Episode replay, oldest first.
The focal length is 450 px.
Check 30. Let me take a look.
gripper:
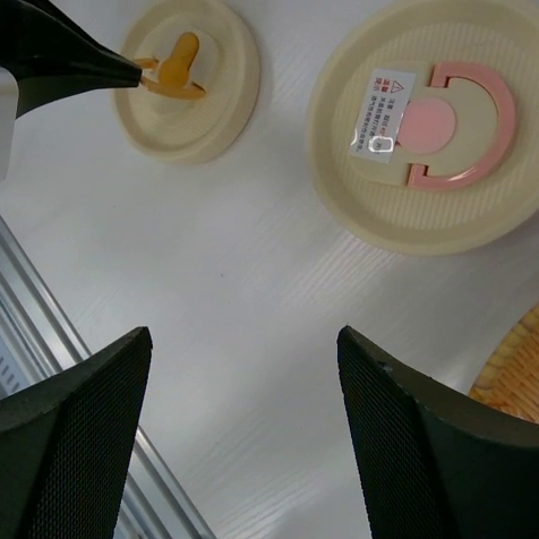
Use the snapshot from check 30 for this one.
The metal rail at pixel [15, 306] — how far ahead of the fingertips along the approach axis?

183 millimeters.

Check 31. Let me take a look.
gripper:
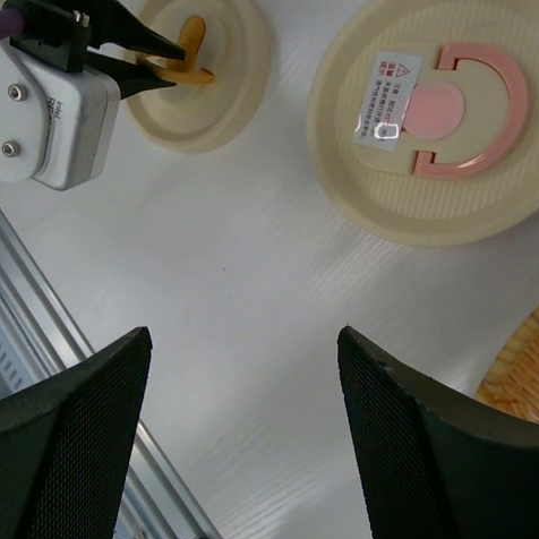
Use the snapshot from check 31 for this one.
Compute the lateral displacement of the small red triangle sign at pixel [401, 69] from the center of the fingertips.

68 millimeters right.

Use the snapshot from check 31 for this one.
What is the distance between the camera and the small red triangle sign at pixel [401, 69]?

188 millimeters.

